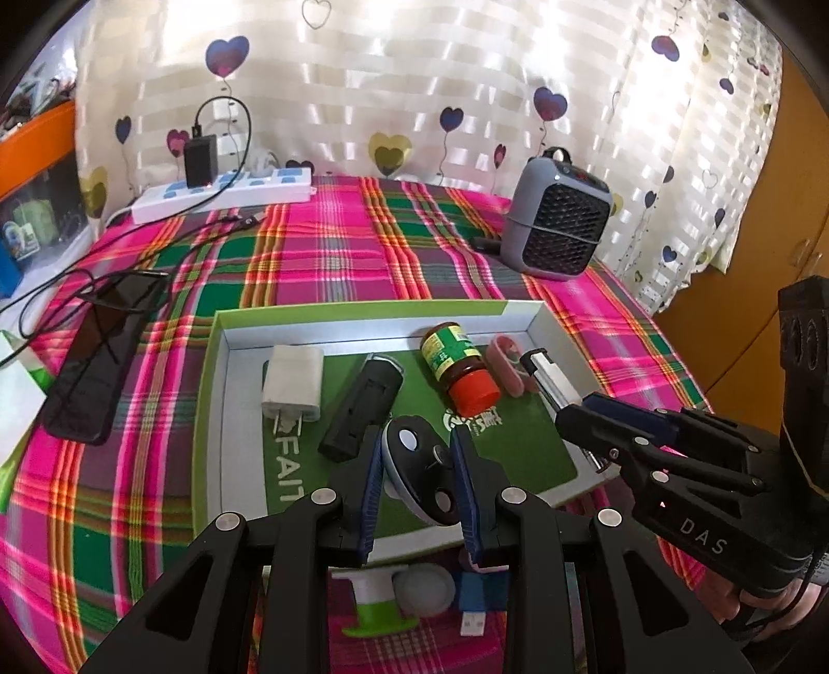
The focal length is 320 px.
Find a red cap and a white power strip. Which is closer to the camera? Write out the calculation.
Red cap: at (476, 392), depth ≈ 17.6 cm
White power strip: at (286, 185), depth ≈ 32.9 cm
Comparison: 17.6 < 32.9
Closer to the camera: red cap
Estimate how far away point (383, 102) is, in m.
0.354
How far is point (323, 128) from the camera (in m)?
0.366
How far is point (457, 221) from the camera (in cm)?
39.4
